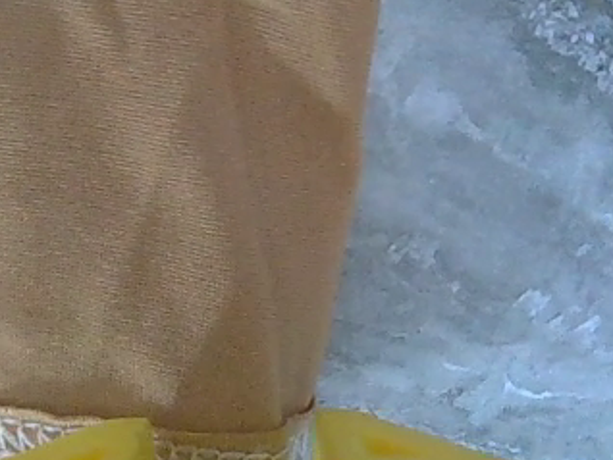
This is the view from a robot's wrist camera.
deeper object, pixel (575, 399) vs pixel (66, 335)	pixel (575, 399)
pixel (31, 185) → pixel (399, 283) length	5.4 cm
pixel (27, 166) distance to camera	9.1 cm
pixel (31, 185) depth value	9.2 cm
